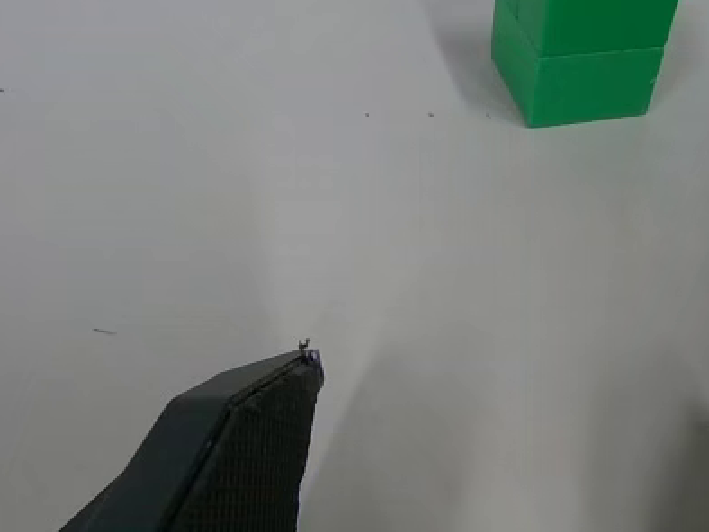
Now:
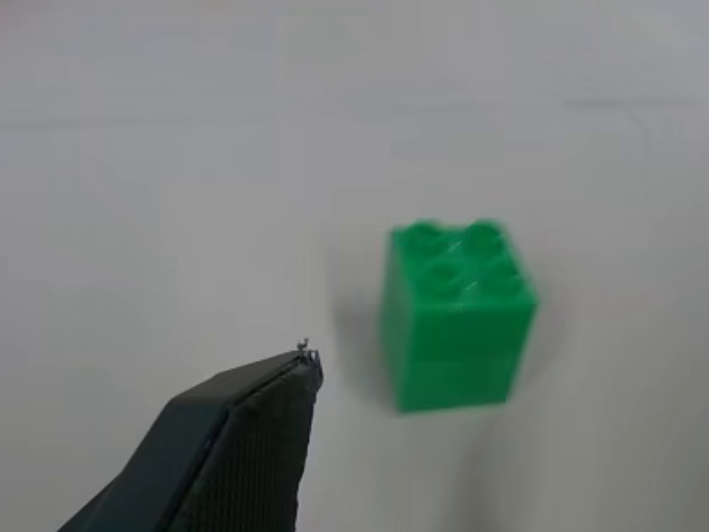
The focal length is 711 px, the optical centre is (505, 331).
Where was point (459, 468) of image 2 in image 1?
[606, 176]
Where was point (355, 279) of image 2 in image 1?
[453, 6]
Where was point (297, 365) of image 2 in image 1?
on the gripper
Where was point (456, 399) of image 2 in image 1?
[590, 110]
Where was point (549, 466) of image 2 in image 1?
[706, 172]
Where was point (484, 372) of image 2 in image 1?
[624, 70]
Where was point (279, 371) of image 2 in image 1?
on the gripper
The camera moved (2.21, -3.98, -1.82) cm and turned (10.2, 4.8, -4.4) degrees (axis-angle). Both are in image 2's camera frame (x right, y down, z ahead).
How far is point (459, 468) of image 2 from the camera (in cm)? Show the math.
Match in image 1: (606, 176)
Lens distortion: small
Without the rotation = (606, 176) rotated by (-10.2, -4.8, 4.4) degrees = (551, 311)
Shift in y = 311 - 468 = -157 px
Pixels from centre = 311 - 331 = -20 px
Depth = (focal length * move down - pixels from centre * move ahead) / shift = (711 * (-3.98) - (-20) * (-1.82)) / (-157) = (-2829.78 - 36.4) / (-157) = -2866.18 / (-157) = 18.3 cm
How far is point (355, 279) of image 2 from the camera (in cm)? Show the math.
Match in image 1: (453, 6)
Lens distortion: small
Without the rotation = (453, 6) rotated by (-10.2, -4.8, 4.4) degrees = (417, 142)
Shift in y = 142 - 279 = -137 px
Pixels from centre = 142 - 331 = -189 px
Depth = (focal length * move down - pixels from centre * move ahead) / shift = (711 * (-3.98) - (-189) * (-1.82)) / (-137) = (-2829.78 - 343.98) / (-137) = -3173.76 / (-137) = 23.2 cm
